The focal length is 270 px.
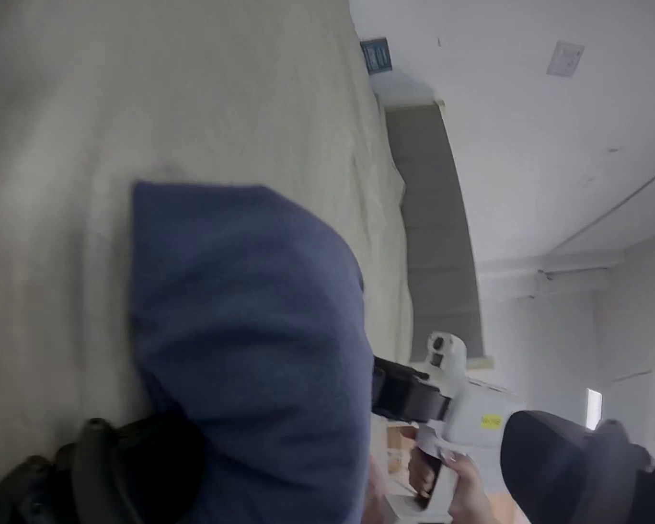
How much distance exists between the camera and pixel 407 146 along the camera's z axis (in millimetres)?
997

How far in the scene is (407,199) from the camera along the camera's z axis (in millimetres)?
994

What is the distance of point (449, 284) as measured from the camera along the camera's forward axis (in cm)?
93.2

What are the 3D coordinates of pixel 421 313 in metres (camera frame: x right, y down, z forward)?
(0.344, 0.190, 0.947)

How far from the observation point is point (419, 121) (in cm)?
99.3

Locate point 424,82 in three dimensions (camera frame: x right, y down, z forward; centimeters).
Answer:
(44.0, -86.7, 106.9)

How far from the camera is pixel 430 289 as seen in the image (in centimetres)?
94.7

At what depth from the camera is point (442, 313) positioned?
92.6 centimetres

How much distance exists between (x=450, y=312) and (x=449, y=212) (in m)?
0.378

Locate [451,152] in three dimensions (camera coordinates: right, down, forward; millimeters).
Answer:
(483, -445, 957)

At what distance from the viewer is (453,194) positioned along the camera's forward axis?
950mm

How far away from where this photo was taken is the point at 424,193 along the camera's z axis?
0.978 metres

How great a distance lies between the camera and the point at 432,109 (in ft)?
3.222
